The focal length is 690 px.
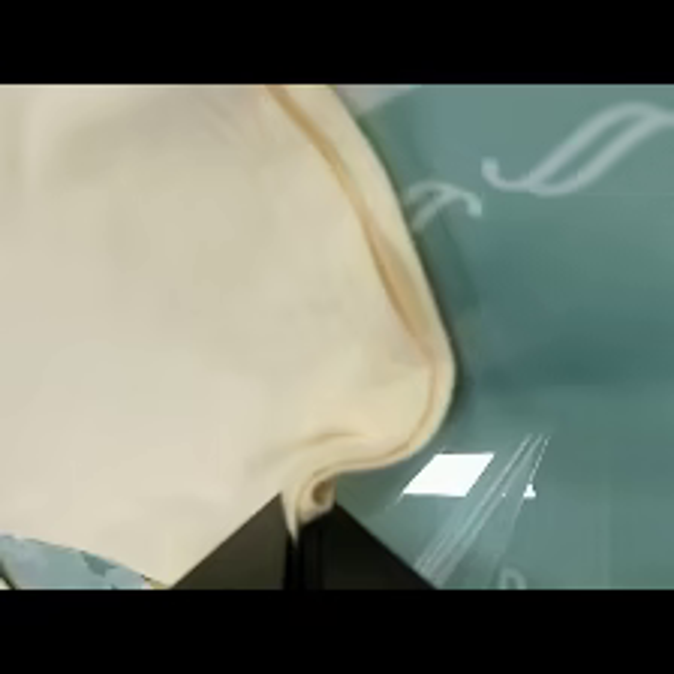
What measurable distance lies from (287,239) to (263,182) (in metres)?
0.015

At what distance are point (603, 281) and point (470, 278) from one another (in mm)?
28

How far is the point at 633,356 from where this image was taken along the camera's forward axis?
14.0cm

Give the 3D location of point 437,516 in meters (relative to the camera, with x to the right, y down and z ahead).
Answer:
(0.042, 0.041, 0.198)

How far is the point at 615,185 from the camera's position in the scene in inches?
4.93

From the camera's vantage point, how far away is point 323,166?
157mm

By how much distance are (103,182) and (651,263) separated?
0.454 ft

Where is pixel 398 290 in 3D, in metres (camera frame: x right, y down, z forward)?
(0.025, -0.020, 0.162)

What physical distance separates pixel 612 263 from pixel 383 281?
50mm

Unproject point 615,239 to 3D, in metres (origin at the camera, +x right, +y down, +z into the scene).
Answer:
(0.061, -0.025, 0.130)

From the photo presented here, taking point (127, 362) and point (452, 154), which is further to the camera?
point (127, 362)

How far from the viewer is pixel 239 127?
0.163m

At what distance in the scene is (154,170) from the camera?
0.181 meters

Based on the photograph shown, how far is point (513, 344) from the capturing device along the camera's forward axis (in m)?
0.155

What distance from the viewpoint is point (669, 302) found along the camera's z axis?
130 millimetres

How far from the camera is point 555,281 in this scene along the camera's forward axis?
142 millimetres

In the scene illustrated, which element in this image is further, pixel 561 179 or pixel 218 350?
pixel 218 350

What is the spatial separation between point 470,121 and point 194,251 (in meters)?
0.081

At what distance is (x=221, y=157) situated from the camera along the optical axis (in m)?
0.169

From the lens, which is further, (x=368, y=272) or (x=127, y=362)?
(x=127, y=362)

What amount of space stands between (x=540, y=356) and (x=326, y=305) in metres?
0.052
